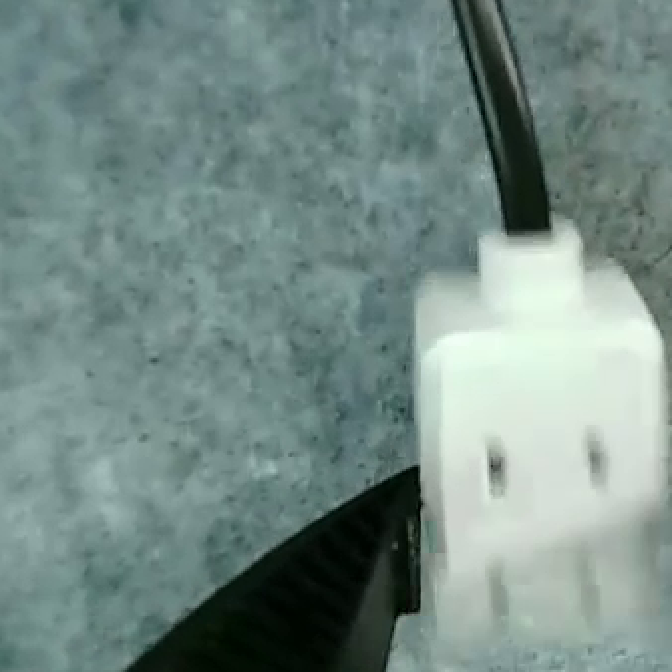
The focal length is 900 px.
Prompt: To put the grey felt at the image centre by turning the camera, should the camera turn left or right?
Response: left

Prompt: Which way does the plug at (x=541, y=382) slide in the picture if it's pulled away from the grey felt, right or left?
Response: right

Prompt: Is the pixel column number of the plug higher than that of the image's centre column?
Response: yes

